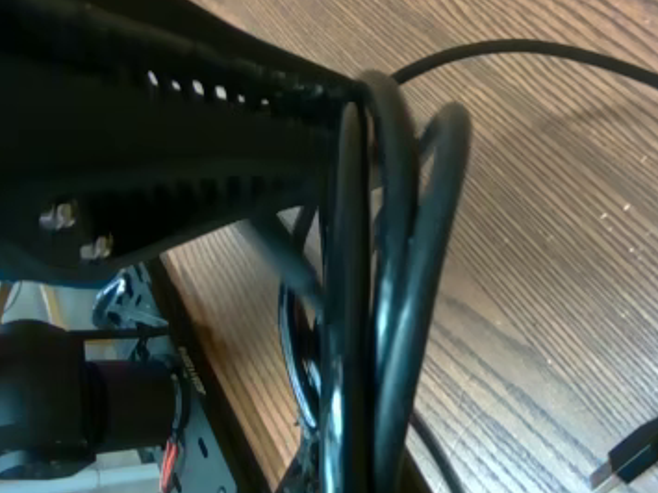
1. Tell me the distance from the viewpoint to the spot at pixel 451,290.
32.5 centimeters from the camera.
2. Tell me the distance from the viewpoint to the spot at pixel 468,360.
31.2 centimeters from the camera.
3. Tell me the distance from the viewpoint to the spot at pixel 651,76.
26.2 centimeters from the camera.
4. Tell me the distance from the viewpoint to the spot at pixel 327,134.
11.4 centimeters from the camera.
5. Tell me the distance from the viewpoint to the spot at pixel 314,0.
44.2 centimeters from the camera.
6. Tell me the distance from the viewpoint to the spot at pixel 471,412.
30.7 centimeters from the camera.
